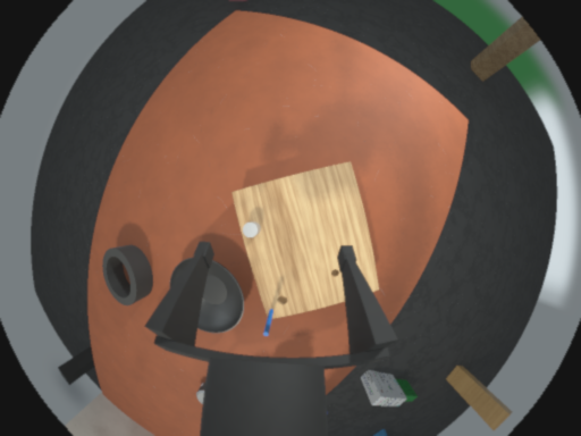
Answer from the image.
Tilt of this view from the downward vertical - 1 deg
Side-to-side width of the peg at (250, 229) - 1.7 centimetres
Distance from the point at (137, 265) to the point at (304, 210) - 28.5 centimetres
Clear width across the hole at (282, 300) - 1.3 centimetres
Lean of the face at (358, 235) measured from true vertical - 90 deg
